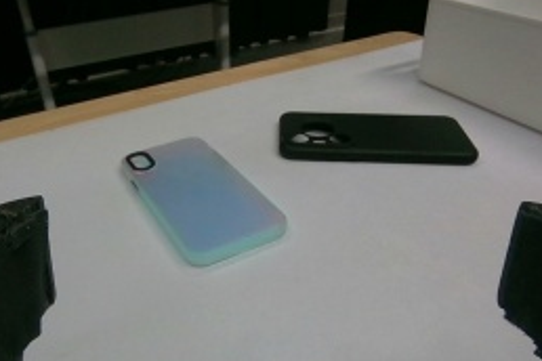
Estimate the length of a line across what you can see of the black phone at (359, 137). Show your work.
Physical size: about 16.3 cm
Opposite edges: (279, 135), (471, 141)
Size in the image = sqrt((471 - 279)^2 + (141 - 135)^2) = 192 px
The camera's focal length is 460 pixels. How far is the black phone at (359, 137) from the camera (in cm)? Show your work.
Distance from the camera = focal length * physical size / size in the image = 460 * 16.3 / 192 = 39.1 cm
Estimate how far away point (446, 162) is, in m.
0.374
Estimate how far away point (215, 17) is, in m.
1.885
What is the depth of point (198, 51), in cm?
224.7
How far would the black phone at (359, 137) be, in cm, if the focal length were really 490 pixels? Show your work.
Distance from the camera = focal length * physical size / size in the image = 490 * 16.3 / 192 = 41.6 cm
